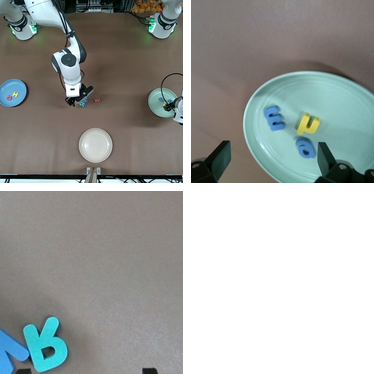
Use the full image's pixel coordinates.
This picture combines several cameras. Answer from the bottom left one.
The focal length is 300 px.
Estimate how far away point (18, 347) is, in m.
0.208
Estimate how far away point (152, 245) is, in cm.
24.0
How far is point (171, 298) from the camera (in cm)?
24.0
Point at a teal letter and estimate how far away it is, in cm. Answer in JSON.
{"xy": [46, 345], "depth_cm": 21.1}
